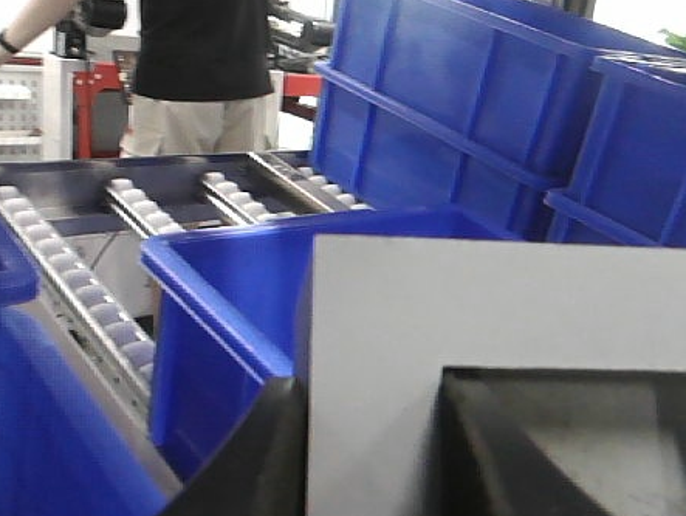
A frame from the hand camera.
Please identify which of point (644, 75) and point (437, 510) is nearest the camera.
point (437, 510)
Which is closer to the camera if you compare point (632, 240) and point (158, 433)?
point (158, 433)
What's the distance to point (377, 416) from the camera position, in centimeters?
12.2
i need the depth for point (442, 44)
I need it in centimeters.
102.0
